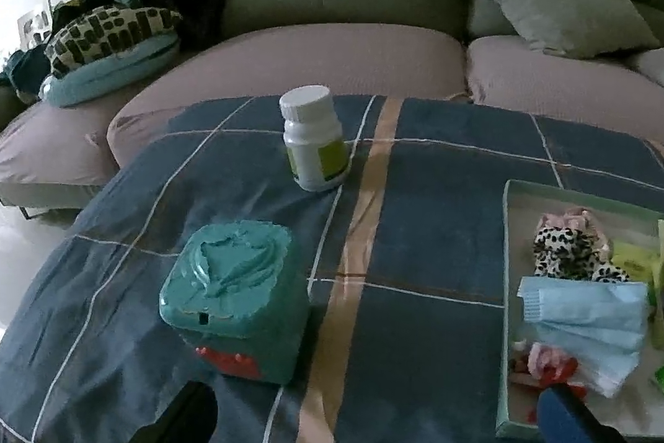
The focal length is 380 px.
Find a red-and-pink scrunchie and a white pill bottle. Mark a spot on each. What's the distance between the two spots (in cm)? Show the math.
Red-and-pink scrunchie: at (547, 363), depth: about 21.8 cm
White pill bottle: at (313, 137), depth: about 34.5 cm
Offset in the image plane: about 25.2 cm
Depth offset = 34.5 - 21.8 = 12.7 cm
Total distance = sqrt(offset in the image plane^2 + depth offset^2) = sqrt(25.2^2 + 12.7^2) = 28.2 cm
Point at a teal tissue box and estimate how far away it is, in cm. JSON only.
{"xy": [236, 299], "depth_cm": 19.9}
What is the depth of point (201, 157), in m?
0.424
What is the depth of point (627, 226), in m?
0.333
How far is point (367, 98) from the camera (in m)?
0.532
